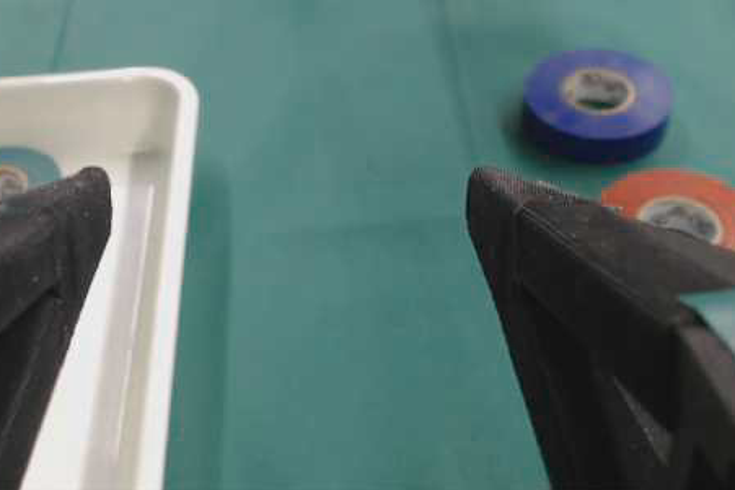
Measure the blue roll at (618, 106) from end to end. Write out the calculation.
True size ≈ 7.5 cm
Opposite edges: (523, 106), (670, 106)
Apparent size = 670 − 523 = 147 px
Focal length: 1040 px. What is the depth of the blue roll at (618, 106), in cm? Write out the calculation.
Depth = focal length × true size / apparent size = 1040 × 7.5 / 147 = 53.1 cm
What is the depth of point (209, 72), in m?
0.625
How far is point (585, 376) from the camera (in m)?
0.134
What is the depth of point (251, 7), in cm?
67.3
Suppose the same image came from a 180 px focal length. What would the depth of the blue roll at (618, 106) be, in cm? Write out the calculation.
Depth = focal length × true size / apparent size = 180 × 7.5 / 147 = 9.2 cm
